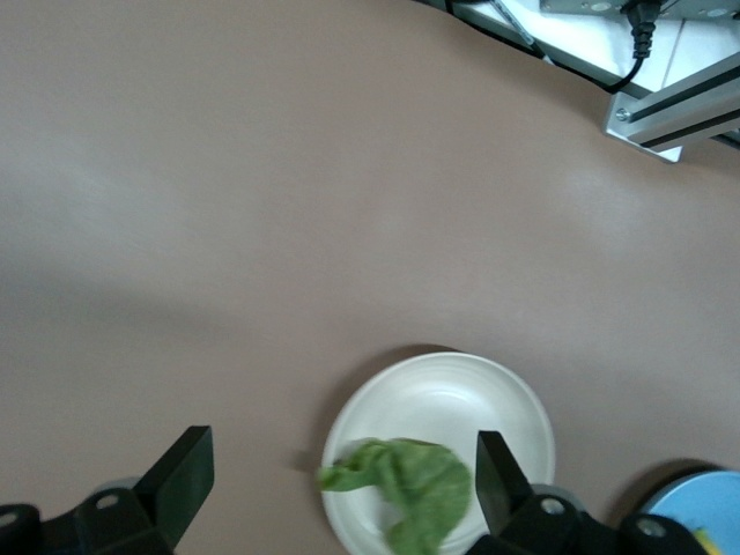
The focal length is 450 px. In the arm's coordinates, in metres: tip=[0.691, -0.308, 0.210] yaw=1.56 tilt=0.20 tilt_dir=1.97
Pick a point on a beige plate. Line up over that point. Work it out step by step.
Beige plate: at (463, 399)
Where the gripper would land: (315, 355)
Gap right in the picture ≈ 0.124 m
Gap up in the picture ≈ -0.043 m
Picture right, in the arm's axes = (cos(yaw), sin(yaw)) = (cos(1.56), sin(1.56)) = (0.011, 1.000)
Picture up, in the arm's axes = (-sin(yaw), cos(yaw)) = (-1.000, 0.011)
Move = gap right × picture right + gap up × picture up = 0.124 × (0.011, 1.000) + (-0.043) × (-1.000, 0.011) = (0.044, 0.124) m
Target = tip + move = (0.691, -0.308) + (0.044, 0.124) = (0.735, -0.184) m
Distance to move = √(0.044² + 0.124²) = 0.132 m
Lined up already (within 0.02 m)? 0.132 ≥ 0.02, so no
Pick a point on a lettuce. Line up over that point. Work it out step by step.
Lettuce: at (416, 487)
Where the gripper would land: (315, 355)
Gap right in the picture ≈ 0.080 m
Gap up in the picture ≈ -0.112 m
Picture right, in the arm's axes = (cos(yaw), sin(yaw)) = (cos(1.56), sin(1.56)) = (0.011, 1.000)
Picture up, in the arm's axes = (-sin(yaw), cos(yaw)) = (-1.000, 0.011)
Move = gap right × picture right + gap up × picture up = 0.080 × (0.011, 1.000) + (-0.112) × (-1.000, 0.011) = (0.113, 0.079) m
Target = tip + move = (0.691, -0.308) + (0.113, 0.079) = (0.804, -0.229) m
Distance to move = √(0.113² + 0.079²) = 0.138 m
Lined up already (within 0.02 m)? 0.138 ≥ 0.02, so no
